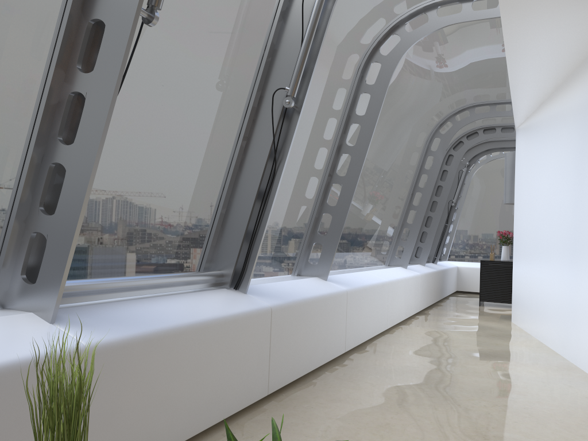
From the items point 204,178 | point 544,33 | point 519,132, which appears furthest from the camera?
point 519,132

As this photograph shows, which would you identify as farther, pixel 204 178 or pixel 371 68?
pixel 371 68

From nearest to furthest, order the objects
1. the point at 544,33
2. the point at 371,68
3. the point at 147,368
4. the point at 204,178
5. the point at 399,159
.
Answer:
the point at 147,368, the point at 204,178, the point at 544,33, the point at 371,68, the point at 399,159

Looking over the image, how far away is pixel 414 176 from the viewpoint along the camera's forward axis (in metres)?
7.92

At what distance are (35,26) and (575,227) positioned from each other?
4878 millimetres

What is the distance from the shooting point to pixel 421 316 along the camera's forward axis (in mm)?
7738

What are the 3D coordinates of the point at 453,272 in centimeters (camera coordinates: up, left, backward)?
(-117, -360, -1148)

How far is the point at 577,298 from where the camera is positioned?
4.85 meters

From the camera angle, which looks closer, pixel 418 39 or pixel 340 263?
pixel 418 39

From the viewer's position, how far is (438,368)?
4491 millimetres

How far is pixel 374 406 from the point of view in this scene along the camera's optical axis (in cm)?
335

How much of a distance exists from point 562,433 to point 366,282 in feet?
8.86

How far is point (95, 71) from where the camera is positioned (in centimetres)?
200

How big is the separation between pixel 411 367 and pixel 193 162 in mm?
2722

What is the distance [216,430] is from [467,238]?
10618mm

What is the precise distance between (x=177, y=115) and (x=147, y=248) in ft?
2.53

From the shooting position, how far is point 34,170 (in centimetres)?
208

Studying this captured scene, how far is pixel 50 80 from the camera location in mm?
2024

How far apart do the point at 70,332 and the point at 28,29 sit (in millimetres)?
1174

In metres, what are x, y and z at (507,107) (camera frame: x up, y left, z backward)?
(1.74, -3.26, -7.79)

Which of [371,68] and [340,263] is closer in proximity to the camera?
[371,68]

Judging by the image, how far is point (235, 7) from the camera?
2.94m

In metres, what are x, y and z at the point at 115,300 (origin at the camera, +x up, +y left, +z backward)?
(-0.40, 0.90, -2.58)
